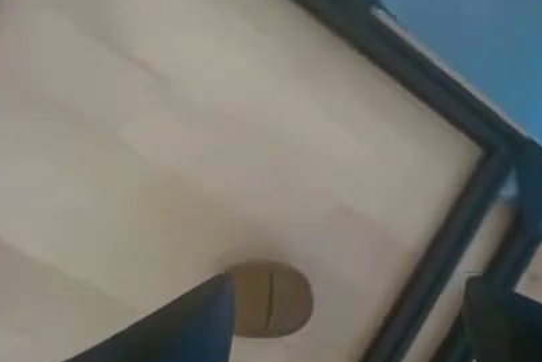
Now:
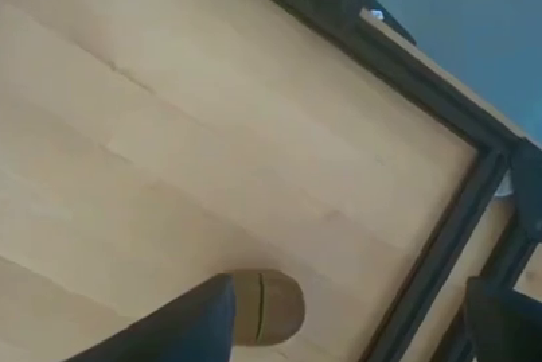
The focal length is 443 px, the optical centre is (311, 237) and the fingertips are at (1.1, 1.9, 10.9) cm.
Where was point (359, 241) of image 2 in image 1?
[368, 236]
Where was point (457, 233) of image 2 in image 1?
[463, 231]
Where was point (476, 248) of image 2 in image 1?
[480, 247]
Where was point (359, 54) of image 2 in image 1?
[371, 52]
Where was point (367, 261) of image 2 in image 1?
[375, 257]
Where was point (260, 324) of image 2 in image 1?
[269, 315]
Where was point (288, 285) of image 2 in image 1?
[297, 279]
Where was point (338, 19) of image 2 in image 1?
[351, 17]
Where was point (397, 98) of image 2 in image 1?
[406, 97]
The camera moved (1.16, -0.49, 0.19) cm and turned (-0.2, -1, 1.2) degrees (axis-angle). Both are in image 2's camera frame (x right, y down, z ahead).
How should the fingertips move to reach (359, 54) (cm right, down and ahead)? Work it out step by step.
Match in image 1: (371, 52)
Lens distortion: small
With the camera's turn undone = (371, 52) rotated by (0.2, 1, -1.2) degrees = (375, 48)
Shift in x = 375 − 359 = 16 px
Pixels from centre = 375 − 311 = 64 px
Depth = (focal length × move right − pixels from centre × move ahead) / shift = (443 × 1.16 − 64 × 0.19) / 16 = (513.88 − 12.16) / 16 = 501.72 / 16 = 31.4 cm
Right of the camera = (x − centre x) × depth / focal length = (359 − 311) × 31.4 / 443 = 3.4 cm
Down from the camera = (y − centre y) × depth / focal length = (54 − 237) × 31.4 / 443 = -13.0 cm
From the fingertips = (right, down, depth) − fingertips = (3.4, -13.0, 31.4) − (1.1, 1.9, 10.9) = (2.3, -14.9, 20.5) cm
Would the fingertips close on that exact spot? no
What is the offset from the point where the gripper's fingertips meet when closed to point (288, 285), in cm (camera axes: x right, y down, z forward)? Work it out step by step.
Match in image 1: (297, 279)
Lens distortion: small
With the camera's turn undone = (297, 279) rotated by (0.2, 1, -1.2) degrees = (306, 278)
Shift in x = 306 − 288 = 18 px
Pixels from centre = 306 − 311 = -5 px
Depth = (focal length × move right − pixels from centre × move ahead) / shift = (443 × 1.16 − (-5) × 0.19) / 18 = (513.88 − (-0.95)) / 18 = 514.83 / 18 = 28.6 cm
Right of the camera = (x − centre x) × depth / focal length = (288 − 311) × 28.6 / 443 = -1.5 cm
Down from the camera = (y − centre y) × depth / focal length = (285 − 237) × 28.6 / 443 = 3.1 cm
From the fingertips = (right, down, depth) − fingertips = (-1.5, 3.1, 28.6) − (1.1, 1.9, 10.9) = (-2.6, 1.2, 17.7) cm
Would the fingertips close on that exact spot? no
